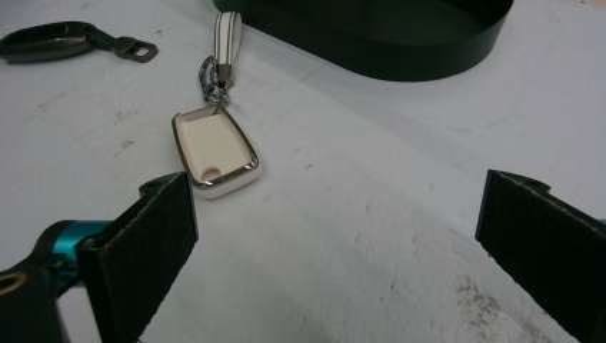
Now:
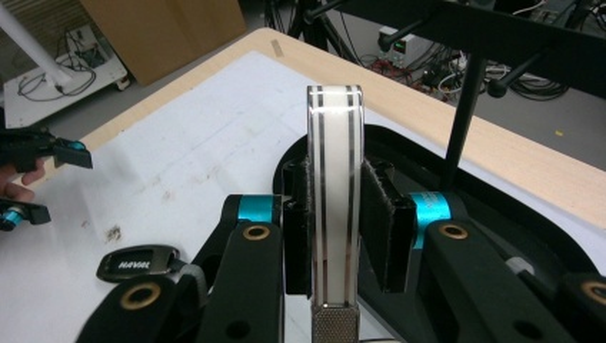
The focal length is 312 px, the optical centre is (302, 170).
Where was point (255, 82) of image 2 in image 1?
out of view
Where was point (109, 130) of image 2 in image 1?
out of view
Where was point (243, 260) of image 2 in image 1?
on the gripper
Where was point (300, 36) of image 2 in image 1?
out of view
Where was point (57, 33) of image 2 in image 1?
out of view
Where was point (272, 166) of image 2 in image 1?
out of view
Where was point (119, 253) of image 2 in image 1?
[21, 31]
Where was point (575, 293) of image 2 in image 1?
on the gripper
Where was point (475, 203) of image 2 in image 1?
out of view
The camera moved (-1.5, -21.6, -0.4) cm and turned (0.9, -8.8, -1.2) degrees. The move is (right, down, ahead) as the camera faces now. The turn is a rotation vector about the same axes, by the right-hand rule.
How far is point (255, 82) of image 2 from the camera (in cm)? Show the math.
Match in image 1: out of view, so can't triangulate
Depth by eye ≈ 49.7 cm
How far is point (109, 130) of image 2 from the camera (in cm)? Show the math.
Match in image 1: out of view, so can't triangulate
Depth by eye ≈ 52.2 cm
